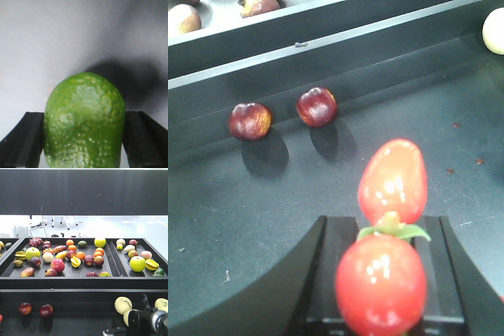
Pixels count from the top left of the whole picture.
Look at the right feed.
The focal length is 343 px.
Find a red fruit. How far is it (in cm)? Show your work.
Location: (380, 279)
Edge pixels: (335, 285), (426, 285)
Apparent size = 426 - 335 = 91 px
True size ≈ 2.1 cm
Depth = focal length * true size / apparent size = 343 * 2.1 / 91 = 7.9 cm
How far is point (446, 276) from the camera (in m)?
0.086
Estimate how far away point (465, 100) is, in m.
0.595
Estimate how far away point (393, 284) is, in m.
0.076
